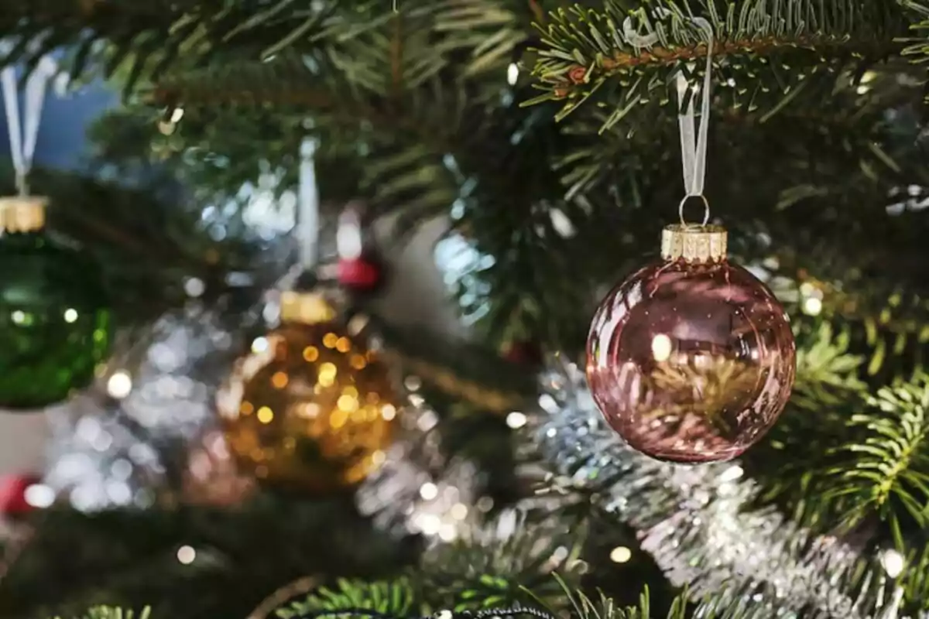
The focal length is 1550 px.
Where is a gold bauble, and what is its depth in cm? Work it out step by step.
Pixel: (308, 404)
Edges: (299, 294), (316, 491)
Span in the image = sqrt((316 - 299)^2 + (491 - 294)^2) = 198 px
Actual span ≈ 8.1 cm
Depth = focal length * actual span / span in the image = 1550 * 8.1 / 198 = 63.4 cm
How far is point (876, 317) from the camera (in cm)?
54.4
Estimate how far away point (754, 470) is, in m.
0.49
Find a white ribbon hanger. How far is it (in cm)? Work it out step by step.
Pixel: (687, 114)
Edges: (693, 19), (706, 222)
Span in the image = sqrt((706 - 693)^2 + (222 - 19)^2) = 203 px
Actual span ≈ 5.6 cm
Depth = focal length * actual span / span in the image = 1550 * 5.6 / 203 = 42.8 cm
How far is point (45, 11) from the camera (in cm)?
52.5
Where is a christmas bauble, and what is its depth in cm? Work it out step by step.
Pixel: (691, 353)
Edges: (689, 461), (693, 226)
Span in the image = sqrt((693 - 689)^2 + (461 - 226)^2) = 235 px
Actual span ≈ 6.4 cm
Depth = focal length * actual span / span in the image = 1550 * 6.4 / 235 = 42.2 cm
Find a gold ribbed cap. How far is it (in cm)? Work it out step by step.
Pixel: (694, 242)
Edges: (661, 242), (725, 243)
Span in the image = sqrt((725 - 661)^2 + (243 - 242)^2) = 64 px
Actual span ≈ 1.7 cm
Depth = focal length * actual span / span in the image = 1550 * 1.7 / 64 = 41.2 cm
